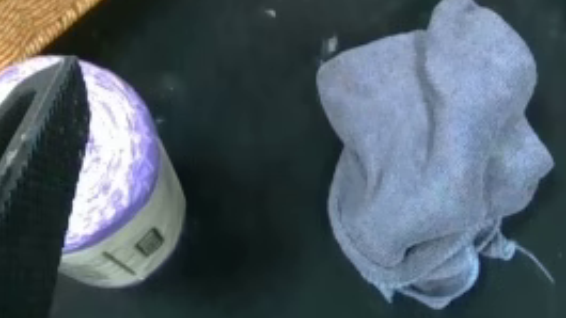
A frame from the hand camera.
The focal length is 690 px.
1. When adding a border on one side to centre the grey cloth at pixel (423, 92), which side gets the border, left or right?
right
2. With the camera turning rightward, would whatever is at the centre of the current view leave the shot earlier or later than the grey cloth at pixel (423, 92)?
earlier
